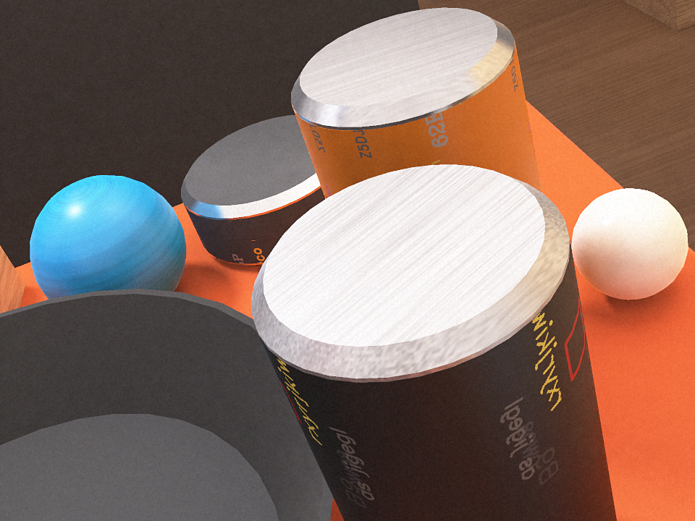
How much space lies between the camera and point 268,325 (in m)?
0.171

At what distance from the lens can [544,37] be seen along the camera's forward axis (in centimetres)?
245.6

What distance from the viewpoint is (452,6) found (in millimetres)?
2813

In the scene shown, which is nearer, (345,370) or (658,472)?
(345,370)

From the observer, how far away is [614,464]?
268mm

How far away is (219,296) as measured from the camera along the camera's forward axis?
39.7 centimetres

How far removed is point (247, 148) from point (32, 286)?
13.4cm

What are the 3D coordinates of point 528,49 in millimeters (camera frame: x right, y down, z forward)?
(500, -581, 2423)

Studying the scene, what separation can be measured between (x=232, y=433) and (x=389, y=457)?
0.155 metres

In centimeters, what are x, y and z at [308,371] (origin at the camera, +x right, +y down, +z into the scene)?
(-0.7, 2.0, 16.1)

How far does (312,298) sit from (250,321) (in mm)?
132

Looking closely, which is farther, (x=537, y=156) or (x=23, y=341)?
(x=537, y=156)

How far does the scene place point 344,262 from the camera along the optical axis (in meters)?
0.178

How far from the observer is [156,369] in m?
0.335

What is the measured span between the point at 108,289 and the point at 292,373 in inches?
8.38

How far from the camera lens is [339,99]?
238 millimetres

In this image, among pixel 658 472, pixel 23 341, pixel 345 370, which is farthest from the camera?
pixel 23 341
